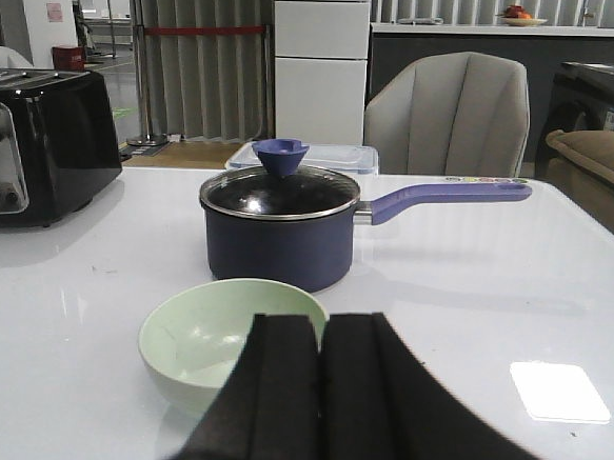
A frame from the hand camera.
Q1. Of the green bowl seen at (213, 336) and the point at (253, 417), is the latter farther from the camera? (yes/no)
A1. no

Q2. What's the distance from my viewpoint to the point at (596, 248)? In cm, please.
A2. About 65.1 centimetres.

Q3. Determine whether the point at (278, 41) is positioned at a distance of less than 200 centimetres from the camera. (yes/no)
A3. no

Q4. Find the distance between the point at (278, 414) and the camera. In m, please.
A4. It's 0.083 metres away.

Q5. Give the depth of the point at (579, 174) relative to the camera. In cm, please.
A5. 151.6 centimetres, roughly.

